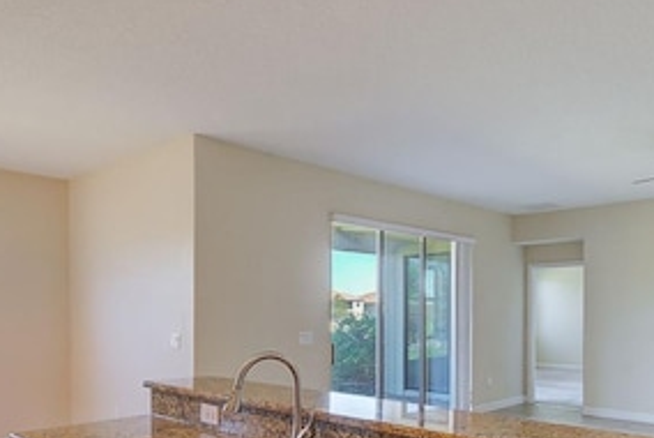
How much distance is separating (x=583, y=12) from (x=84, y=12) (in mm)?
2211

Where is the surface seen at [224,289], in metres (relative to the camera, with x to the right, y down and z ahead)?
(-0.79, 0.58, 4.43)

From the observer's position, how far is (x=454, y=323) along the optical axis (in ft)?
22.9

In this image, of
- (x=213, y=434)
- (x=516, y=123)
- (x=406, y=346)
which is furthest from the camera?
(x=406, y=346)

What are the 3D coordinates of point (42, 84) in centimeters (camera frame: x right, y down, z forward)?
(-164, -73, 354)

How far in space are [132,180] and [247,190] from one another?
42.0 inches

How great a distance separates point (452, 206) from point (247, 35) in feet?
14.7

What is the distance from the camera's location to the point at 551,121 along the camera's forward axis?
4.15m

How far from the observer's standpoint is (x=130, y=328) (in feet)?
16.0

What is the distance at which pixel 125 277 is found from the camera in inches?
197

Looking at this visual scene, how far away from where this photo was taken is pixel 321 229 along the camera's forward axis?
209 inches

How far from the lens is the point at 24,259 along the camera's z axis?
554 centimetres

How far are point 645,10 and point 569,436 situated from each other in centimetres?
205

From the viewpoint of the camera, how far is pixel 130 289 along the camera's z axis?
4.93 metres

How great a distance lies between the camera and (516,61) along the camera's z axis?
322cm

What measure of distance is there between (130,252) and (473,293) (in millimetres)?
4132

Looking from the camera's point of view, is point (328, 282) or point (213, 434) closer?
point (213, 434)

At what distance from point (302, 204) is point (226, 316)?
1.29 metres

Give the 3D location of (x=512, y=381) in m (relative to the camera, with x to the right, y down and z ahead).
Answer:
(2.56, 2.28, 7.61)

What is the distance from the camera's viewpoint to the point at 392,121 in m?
4.17

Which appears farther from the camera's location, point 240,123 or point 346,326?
point 346,326

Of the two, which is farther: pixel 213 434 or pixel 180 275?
pixel 180 275

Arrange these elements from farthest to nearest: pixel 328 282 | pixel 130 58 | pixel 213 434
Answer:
1. pixel 328 282
2. pixel 130 58
3. pixel 213 434
